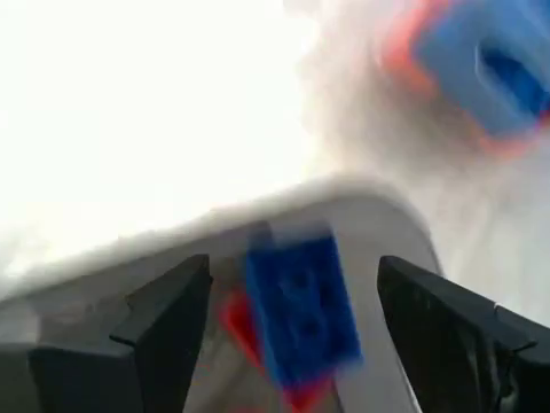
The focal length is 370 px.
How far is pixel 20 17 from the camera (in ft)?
0.503

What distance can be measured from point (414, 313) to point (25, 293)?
14.4cm

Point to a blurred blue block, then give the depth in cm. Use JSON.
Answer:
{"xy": [303, 304], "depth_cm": 12.9}

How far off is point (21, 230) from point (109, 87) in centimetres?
7.2

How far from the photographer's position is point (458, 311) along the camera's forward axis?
7.2cm

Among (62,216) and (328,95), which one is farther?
(328,95)

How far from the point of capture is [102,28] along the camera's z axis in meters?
0.164

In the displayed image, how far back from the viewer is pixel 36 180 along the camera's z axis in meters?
0.148

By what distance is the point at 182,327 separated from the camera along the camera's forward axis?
8.0 cm

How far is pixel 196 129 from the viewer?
0.174m

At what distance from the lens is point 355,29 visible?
0.210 meters

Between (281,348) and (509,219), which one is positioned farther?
(509,219)

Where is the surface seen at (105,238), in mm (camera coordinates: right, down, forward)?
(-73, 14, 155)

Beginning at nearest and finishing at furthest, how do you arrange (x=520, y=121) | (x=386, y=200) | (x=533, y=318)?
(x=520, y=121)
(x=386, y=200)
(x=533, y=318)

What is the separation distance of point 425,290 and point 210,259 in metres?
0.105

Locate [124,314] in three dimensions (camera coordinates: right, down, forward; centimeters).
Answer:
(-2.8, 2.0, 6.8)

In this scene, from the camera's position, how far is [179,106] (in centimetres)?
17.2

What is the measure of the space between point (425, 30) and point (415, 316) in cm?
13.8
